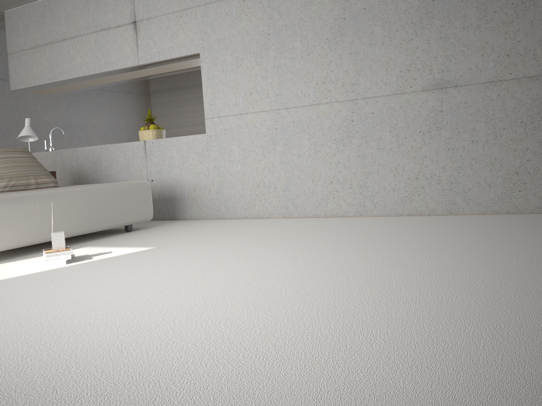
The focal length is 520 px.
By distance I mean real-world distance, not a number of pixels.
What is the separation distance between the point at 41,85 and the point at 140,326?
20.4ft

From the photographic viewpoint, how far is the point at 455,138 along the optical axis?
4.76 meters

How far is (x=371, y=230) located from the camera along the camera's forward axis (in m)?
4.31

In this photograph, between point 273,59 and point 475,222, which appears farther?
point 273,59

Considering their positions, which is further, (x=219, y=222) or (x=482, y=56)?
(x=219, y=222)

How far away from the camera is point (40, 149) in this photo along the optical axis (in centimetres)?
914

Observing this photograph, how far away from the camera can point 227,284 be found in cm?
281

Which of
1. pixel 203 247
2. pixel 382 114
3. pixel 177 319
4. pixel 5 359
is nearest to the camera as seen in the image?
pixel 5 359

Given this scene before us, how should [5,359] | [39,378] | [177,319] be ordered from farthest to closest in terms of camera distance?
[177,319] > [5,359] > [39,378]

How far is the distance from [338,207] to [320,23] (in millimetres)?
1917

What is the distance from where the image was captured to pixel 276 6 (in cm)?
547

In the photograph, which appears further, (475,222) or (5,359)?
(475,222)

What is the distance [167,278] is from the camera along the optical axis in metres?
3.10

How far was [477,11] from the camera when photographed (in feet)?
14.9

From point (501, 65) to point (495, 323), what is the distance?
3.33m

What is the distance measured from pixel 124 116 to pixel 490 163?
26.9 ft

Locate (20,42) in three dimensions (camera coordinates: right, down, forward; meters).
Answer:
(-3.64, -2.33, 7.46)

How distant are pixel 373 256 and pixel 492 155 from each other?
6.77ft

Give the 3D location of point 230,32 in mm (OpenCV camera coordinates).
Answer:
(-455, -1932, 5770)

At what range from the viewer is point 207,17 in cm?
589

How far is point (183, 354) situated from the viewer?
1.85 m

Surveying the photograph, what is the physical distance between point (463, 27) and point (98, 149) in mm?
4735

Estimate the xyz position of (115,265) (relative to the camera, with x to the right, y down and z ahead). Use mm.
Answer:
(-1077, 429, 3665)
